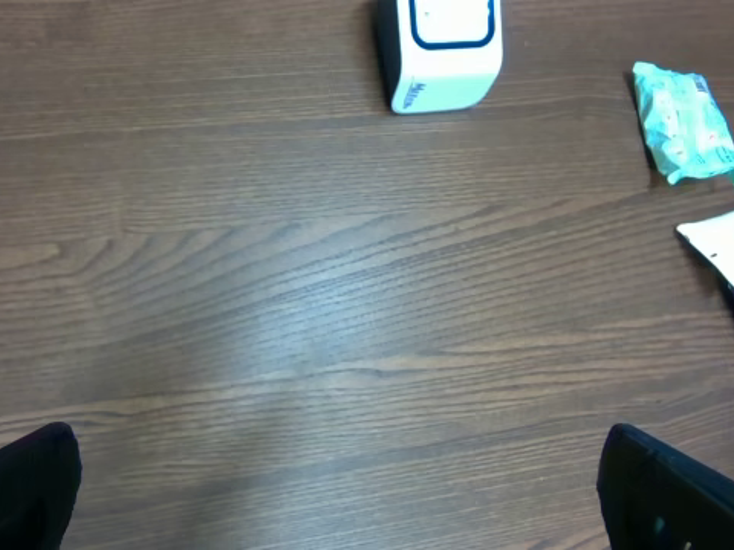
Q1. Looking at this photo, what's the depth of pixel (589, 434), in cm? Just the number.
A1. 43.8

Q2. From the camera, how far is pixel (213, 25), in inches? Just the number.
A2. 16.7

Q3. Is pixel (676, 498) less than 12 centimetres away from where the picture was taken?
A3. yes

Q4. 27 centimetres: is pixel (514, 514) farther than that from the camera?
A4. yes

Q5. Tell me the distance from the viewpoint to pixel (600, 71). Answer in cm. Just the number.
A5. 51.7

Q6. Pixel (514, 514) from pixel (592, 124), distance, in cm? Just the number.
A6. 36.8

